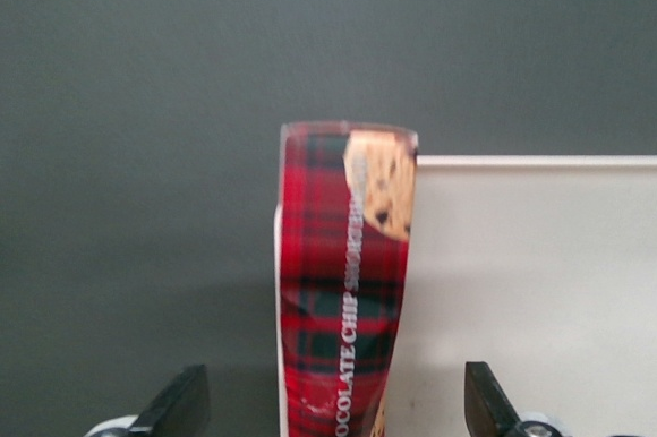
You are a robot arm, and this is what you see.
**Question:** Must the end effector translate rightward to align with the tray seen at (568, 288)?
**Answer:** Yep

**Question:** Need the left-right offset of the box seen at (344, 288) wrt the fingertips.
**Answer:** Right by 6 mm

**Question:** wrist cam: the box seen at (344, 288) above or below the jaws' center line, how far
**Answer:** Up by 42 mm

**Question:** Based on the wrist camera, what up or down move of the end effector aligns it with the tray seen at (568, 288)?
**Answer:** Up by 18 mm

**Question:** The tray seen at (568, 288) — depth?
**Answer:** 198 mm

